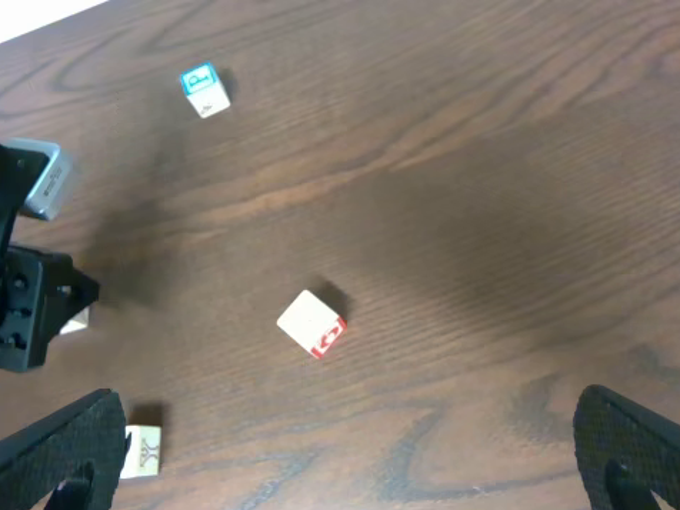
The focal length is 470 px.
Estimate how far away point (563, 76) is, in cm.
37.0
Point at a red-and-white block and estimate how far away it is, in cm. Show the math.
Pixel: (310, 322)
Edge pixels: (290, 304), (333, 342)
Span in pixels = sqrt((333 - 290)**2 + (342 - 304)**2) = 57 px
Actual span ~ 3.8 cm
Depth = focal length * actual span / span in pixels = 470 * 3.8 / 57 = 31.3 cm
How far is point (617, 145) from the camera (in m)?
0.339
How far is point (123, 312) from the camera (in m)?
0.363
